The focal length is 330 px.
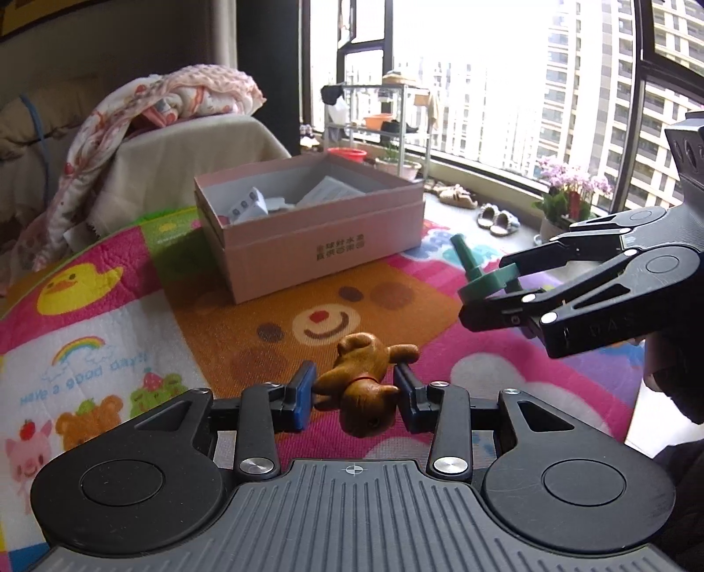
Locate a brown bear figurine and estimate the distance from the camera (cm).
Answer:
(363,384), 12.5 cm

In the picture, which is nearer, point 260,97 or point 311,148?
point 260,97

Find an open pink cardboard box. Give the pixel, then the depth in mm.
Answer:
[317, 251], 273 mm

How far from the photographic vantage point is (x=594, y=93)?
1351 millimetres

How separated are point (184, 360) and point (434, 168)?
238.7 centimetres

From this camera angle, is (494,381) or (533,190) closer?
(494,381)

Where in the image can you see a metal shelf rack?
(379, 128)

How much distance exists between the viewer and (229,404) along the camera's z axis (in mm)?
90

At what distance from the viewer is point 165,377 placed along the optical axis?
0.19m

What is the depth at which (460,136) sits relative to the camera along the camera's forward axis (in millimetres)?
2174

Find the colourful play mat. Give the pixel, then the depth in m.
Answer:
(132,326), 0.230 m

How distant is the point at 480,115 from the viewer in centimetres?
203.7

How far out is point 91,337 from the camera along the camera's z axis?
21.2 centimetres

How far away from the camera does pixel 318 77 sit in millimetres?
3091

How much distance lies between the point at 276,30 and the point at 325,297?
3.422ft

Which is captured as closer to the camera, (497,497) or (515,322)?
(497,497)

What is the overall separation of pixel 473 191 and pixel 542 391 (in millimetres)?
2141

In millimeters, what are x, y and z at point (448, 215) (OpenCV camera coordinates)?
(578, -455, 1896)

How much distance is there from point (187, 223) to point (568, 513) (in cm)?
46.7

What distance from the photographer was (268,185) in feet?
1.35

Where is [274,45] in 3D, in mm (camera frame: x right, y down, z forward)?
(-254, -801, 835)
